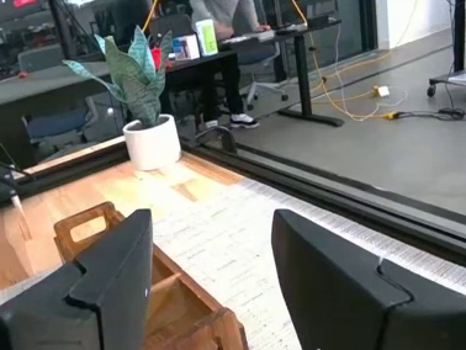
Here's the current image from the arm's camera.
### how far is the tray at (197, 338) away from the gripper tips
162 millimetres.

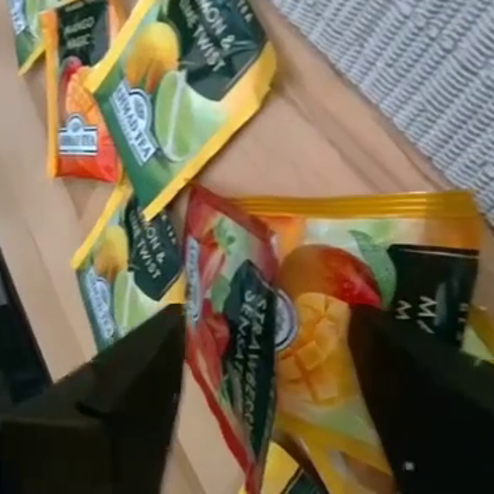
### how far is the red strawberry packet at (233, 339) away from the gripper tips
16 millimetres.

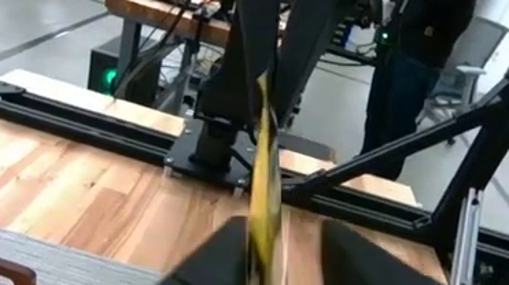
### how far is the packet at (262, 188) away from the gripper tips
15 millimetres.

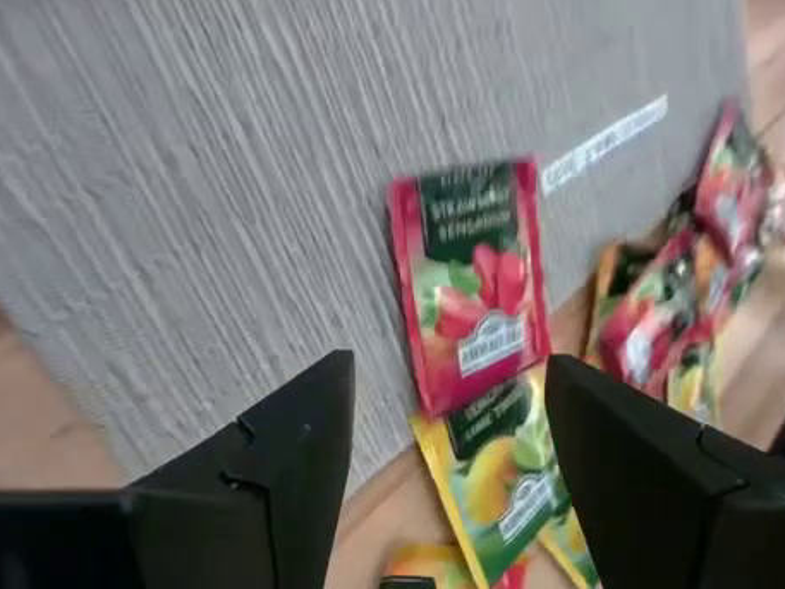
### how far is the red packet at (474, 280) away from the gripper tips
80 millimetres.

